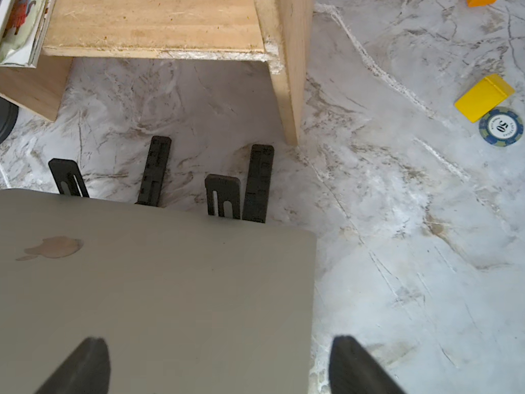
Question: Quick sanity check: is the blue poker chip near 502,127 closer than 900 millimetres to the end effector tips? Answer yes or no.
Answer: Yes.

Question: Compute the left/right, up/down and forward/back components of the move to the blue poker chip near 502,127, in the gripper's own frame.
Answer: 311 millimetres to the right, 55 millimetres down, 297 millimetres forward.

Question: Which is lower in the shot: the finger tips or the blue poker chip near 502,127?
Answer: The finger tips.

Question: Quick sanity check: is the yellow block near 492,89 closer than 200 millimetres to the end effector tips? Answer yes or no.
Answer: No.

